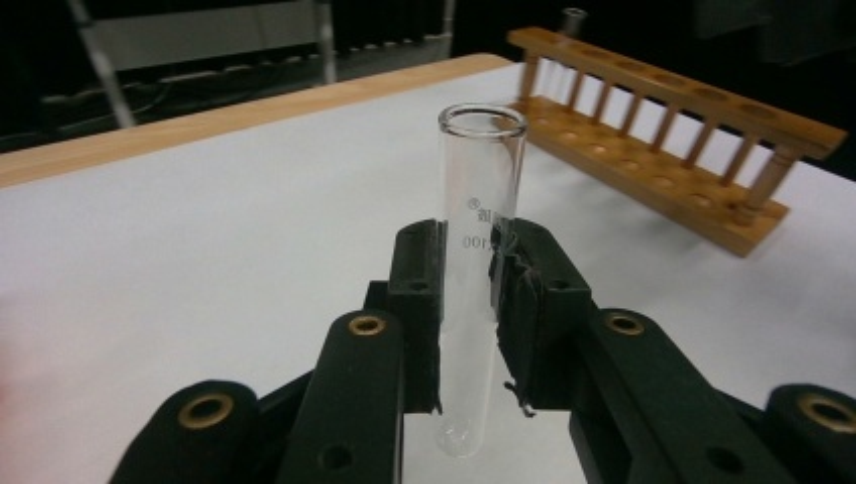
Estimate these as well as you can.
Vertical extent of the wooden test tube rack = 9 centimetres.
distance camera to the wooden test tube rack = 31 centimetres.
